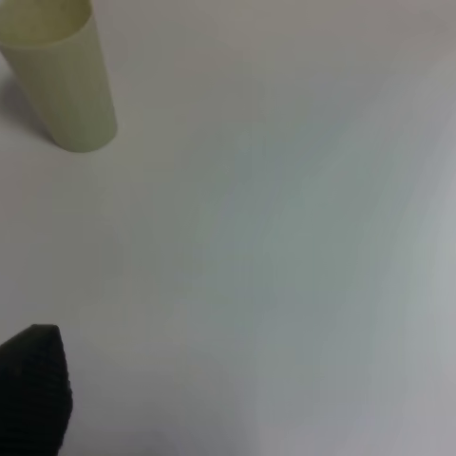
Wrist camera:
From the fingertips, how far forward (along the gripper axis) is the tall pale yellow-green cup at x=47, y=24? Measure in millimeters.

358mm

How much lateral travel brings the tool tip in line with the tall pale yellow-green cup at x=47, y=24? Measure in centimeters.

17.4cm to the left

